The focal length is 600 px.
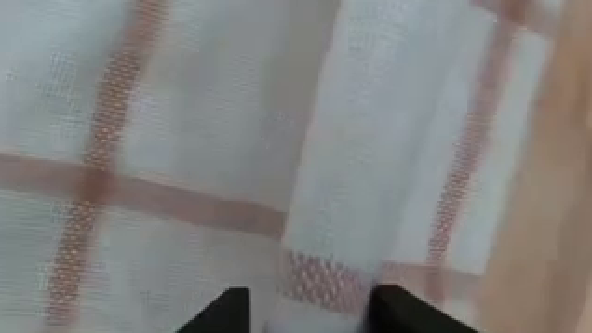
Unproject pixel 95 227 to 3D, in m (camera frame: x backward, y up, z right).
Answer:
(-0.123, -0.013, -0.042)

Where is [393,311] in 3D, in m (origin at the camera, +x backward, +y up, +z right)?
(-0.094, -0.023, 0.015)

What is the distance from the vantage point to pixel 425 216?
155 mm

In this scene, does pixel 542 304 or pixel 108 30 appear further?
pixel 542 304

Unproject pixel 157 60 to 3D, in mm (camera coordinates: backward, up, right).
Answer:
(-125, 22, -29)

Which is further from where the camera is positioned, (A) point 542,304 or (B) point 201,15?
(A) point 542,304

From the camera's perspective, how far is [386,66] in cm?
10.6

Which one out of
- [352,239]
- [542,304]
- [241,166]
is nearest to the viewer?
[352,239]

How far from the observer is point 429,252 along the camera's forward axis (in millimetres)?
157

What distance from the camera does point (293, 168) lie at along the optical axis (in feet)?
0.46

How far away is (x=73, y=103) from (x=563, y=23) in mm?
129

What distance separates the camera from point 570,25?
0.17 metres

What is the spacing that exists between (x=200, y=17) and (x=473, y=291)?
4.07 inches

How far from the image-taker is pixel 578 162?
0.585 ft

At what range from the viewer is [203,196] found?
132 millimetres

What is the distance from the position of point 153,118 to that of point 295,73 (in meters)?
0.03

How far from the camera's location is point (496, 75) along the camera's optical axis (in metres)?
0.16

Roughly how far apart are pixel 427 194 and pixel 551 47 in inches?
2.15

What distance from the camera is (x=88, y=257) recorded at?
0.12 m

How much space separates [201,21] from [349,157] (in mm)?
48

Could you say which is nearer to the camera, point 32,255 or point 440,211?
point 32,255

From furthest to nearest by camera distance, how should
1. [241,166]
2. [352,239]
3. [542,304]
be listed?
1. [542,304]
2. [241,166]
3. [352,239]

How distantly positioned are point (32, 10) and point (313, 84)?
0.200 feet
